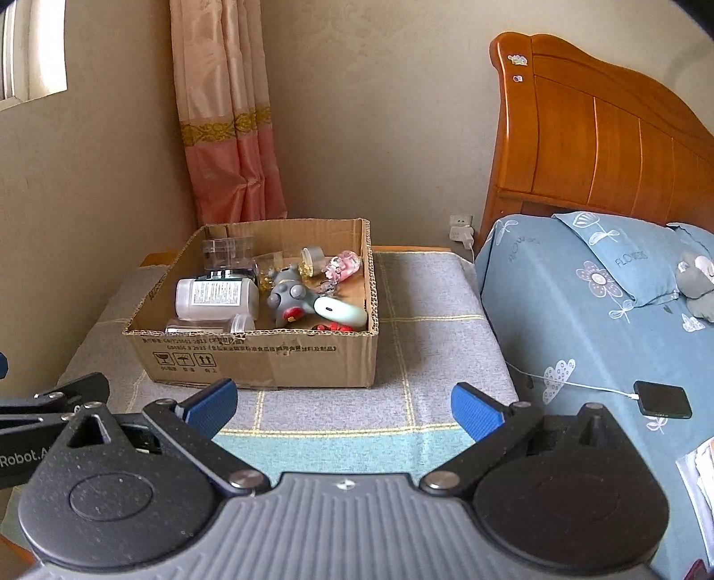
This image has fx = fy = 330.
Operator: Between the small cloth-covered table near x=424, y=348 and the open cardboard box near x=267, y=357, which is nearer the lens?
Robot: Of the open cardboard box near x=267, y=357 and the small cloth-covered table near x=424, y=348, the lower depth value goes to the open cardboard box.
Operator: Give the 3D distance separating the small jar near x=243, y=322 and the open cardboard box near x=267, y=357. Report lengths in cm.
Robot: From the small jar near x=243, y=322 to the open cardboard box near x=267, y=357 it is 4.5 cm.
Operator: I want the one farther from the camera, the pink trinket near x=343, y=265 or the wooden headboard near x=603, y=134.
Robot: Comparing how far the pink trinket near x=343, y=265 and the wooden headboard near x=603, y=134 are from the camera, the farther is the wooden headboard.
Operator: From where this photo was taken, how far away is the small jar near x=243, y=322, in cm?
Robot: Along the camera's viewing axis, the small jar near x=243, y=322 is 30.8 cm out.
Operator: distance from camera to the white labelled bottle near x=216, y=299, in cm?
Robot: From where the picture was taken, the white labelled bottle near x=216, y=299 is about 32.3 cm away.
Operator: distance camera the point at x=439, y=226
Report lengths in cm.
Robot: The distance between the lens and the point at x=439, y=226 is 117.2 cm.
Operator: Depth reading at the point at x=440, y=186, in cm?
Robot: Judging by eye, the point at x=440, y=186 is 107.5 cm from the camera.
